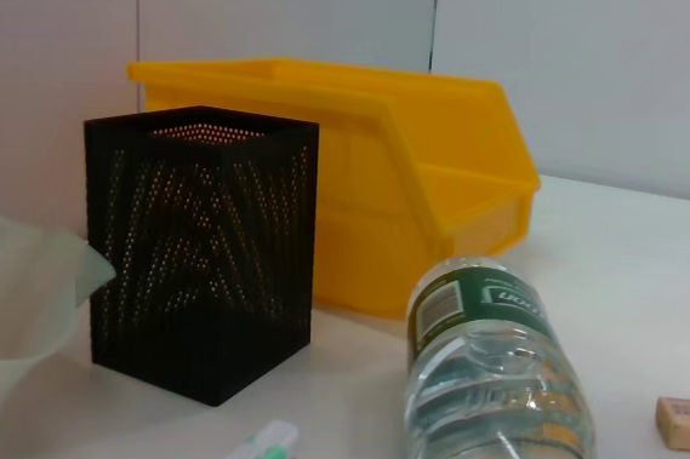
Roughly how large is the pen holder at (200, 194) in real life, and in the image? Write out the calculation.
Actual span ≈ 14.1 cm
Opposite edges: (201, 108), (201, 401)
Apparent span = 401 - 108 = 293 px
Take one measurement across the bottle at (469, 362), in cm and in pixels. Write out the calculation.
Actual span ≈ 5.3 cm
Opposite edges: (410, 362), (568, 362)
Apparent span = 568 - 410 = 158 px
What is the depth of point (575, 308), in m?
0.433
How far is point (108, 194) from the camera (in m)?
0.308
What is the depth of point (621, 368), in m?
0.361
